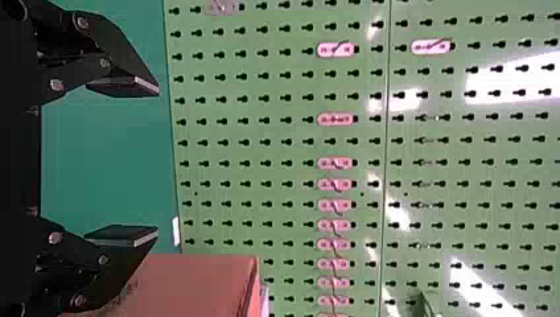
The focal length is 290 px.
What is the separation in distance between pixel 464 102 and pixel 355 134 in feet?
0.700

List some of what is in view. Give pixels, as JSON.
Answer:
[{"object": "box", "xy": [197, 280]}]

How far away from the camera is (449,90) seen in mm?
546

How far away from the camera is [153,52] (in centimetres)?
56.0

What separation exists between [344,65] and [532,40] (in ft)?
1.123

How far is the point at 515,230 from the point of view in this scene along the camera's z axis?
57.9 centimetres

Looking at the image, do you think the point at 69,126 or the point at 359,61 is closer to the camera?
the point at 69,126

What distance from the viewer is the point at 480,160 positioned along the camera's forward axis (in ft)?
1.843

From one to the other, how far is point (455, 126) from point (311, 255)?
0.397 meters

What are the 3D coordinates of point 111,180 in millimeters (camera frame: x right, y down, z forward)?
(-288, 34, 488)

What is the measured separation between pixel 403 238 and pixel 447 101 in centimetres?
29.2

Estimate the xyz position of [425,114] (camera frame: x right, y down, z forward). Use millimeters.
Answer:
(287, -90, 555)

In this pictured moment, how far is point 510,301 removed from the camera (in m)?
0.604

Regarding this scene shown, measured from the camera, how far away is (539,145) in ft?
1.795

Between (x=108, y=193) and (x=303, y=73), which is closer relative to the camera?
(x=108, y=193)

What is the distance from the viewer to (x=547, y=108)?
1.757ft

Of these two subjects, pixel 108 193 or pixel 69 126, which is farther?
pixel 108 193

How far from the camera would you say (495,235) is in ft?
1.918
